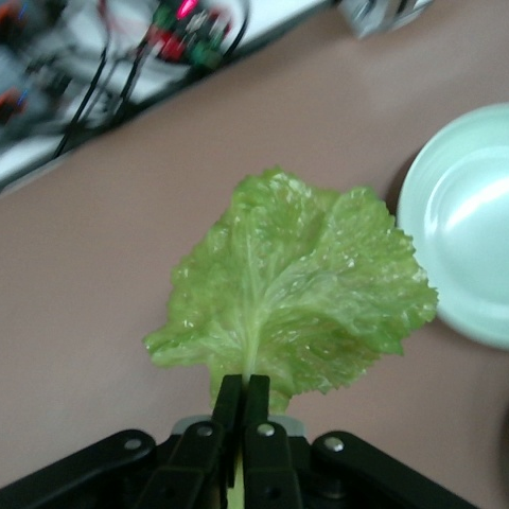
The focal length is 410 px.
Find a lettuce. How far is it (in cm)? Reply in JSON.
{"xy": [297, 288], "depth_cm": 16.4}
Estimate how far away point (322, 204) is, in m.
0.18
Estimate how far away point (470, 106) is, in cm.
36.6
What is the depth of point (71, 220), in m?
0.38
